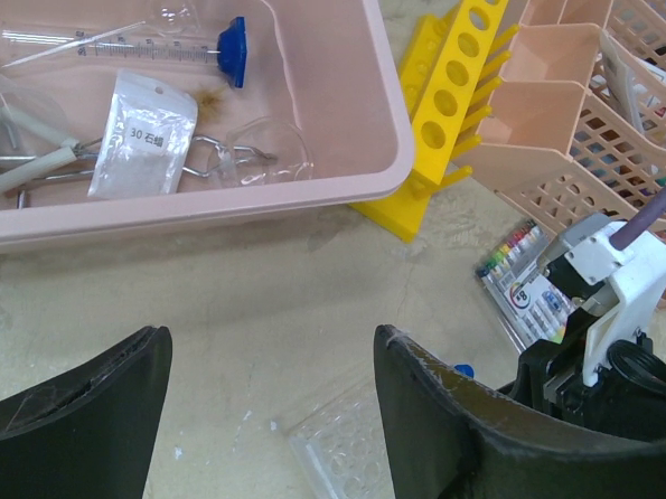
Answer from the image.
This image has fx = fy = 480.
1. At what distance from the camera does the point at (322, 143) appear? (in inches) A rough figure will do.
Somewhere near 14 in.
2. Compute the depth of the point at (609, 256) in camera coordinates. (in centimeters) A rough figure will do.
Depth: 22 cm.
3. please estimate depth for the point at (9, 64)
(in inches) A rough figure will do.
I'd say 13 in.
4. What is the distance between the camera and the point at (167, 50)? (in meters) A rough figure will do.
Depth: 0.36 m.
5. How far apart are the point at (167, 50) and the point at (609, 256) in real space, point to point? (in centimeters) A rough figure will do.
~32 cm
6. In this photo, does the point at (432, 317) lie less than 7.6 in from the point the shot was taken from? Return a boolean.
false
